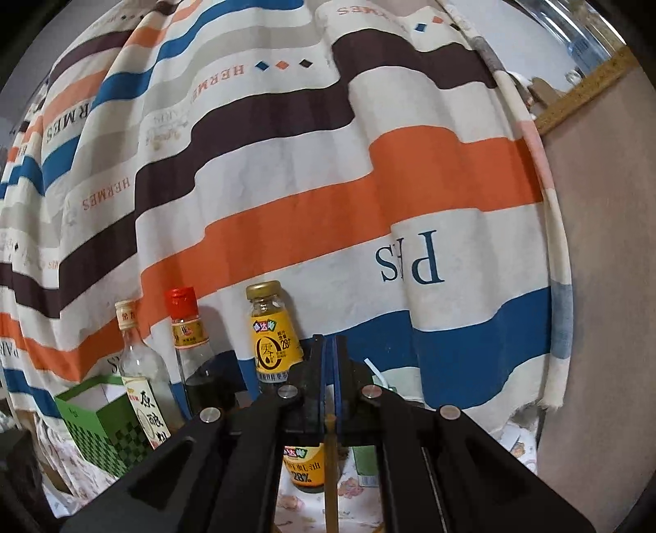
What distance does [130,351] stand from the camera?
0.233 meters

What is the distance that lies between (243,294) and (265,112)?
0.191m

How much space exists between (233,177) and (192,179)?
8.0cm

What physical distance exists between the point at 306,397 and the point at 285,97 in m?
0.281

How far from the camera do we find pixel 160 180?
0.248 m

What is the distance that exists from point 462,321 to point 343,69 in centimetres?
23.5

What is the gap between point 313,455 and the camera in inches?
8.05

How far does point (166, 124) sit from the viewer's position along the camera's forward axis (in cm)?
24.4

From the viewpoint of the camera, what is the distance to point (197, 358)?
235mm

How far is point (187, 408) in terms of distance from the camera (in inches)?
10.09

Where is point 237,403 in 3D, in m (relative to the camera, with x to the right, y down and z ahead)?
(-0.107, 0.150, 0.256)

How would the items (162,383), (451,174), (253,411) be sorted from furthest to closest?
(162,383) > (451,174) > (253,411)

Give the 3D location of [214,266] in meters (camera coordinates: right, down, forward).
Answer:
(-0.115, -0.010, 0.235)

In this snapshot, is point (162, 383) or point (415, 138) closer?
point (415, 138)

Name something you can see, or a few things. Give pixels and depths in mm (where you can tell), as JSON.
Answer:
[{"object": "held chopstick", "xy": [330, 472]}, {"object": "striped curtain", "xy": [328, 205], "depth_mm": 238}]

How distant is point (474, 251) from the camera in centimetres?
14.4

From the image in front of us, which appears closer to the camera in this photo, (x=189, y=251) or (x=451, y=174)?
(x=451, y=174)

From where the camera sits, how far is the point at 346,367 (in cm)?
9.4
